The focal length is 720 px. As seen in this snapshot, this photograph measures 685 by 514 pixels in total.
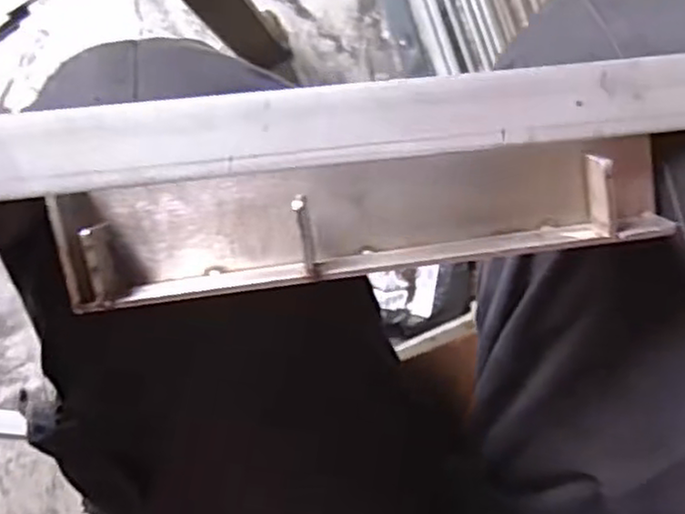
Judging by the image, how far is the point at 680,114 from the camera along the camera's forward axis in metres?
0.237

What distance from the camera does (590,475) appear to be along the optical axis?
0.297 meters

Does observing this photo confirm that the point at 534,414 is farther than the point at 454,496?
No

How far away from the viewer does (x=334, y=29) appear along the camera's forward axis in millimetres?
724

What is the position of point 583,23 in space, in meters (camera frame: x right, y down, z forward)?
(0.088, -0.086, 0.259)

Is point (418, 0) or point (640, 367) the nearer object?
point (640, 367)

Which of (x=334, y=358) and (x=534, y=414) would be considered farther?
(x=334, y=358)

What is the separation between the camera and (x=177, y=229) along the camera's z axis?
265mm

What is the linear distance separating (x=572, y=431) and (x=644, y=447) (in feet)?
0.105

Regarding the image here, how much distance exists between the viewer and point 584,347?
28.3cm

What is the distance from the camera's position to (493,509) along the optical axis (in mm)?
348

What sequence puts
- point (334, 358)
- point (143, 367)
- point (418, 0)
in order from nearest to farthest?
point (143, 367)
point (334, 358)
point (418, 0)

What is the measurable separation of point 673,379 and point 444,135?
0.416 ft

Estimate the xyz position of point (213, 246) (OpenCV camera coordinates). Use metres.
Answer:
(-0.047, -0.004, 0.265)

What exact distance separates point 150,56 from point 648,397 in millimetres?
234

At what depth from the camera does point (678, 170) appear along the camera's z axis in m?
0.245

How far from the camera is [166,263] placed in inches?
10.61

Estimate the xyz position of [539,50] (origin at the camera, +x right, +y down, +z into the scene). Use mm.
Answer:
(75, -79, 271)

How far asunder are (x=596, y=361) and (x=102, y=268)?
7.42 inches

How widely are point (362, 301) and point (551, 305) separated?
0.104 m

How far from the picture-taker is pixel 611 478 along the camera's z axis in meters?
0.285

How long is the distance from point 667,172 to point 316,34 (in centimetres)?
53.8

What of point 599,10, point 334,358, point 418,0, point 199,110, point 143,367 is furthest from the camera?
point 418,0
